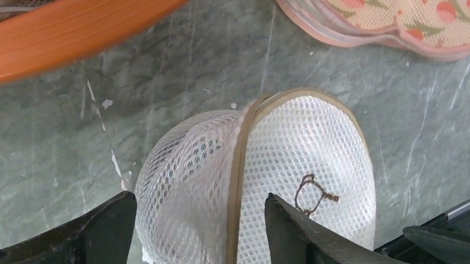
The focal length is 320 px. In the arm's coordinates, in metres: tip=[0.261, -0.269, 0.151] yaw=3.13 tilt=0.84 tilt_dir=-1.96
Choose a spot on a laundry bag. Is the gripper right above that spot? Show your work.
Laundry bag: at (283, 148)
Where the gripper would land: (178, 183)
Offset right in the picture ≈ 0.066 m
Offset up in the picture ≈ 0.019 m
Picture right, in the arm's axes = (cos(yaw), sin(yaw)) = (cos(3.13), sin(3.13)) = (-1.000, 0.012)
Picture up, in the arm's axes = (-sin(yaw), cos(yaw)) = (-0.012, -1.000)
Move = offset right · picture right + offset up · picture up = 0.066 · (-1.000, 0.012) + 0.019 · (-0.012, -1.000) = (-0.066, -0.018) m
Target = tip + move = (0.261, -0.269) + (-0.066, -0.018) = (0.195, -0.287) m
Length of the move = √((-0.066)² + (-0.018)²) = 0.068 m
Lined up (within 0.02 m)? 0.068 ≥ 0.02, so no
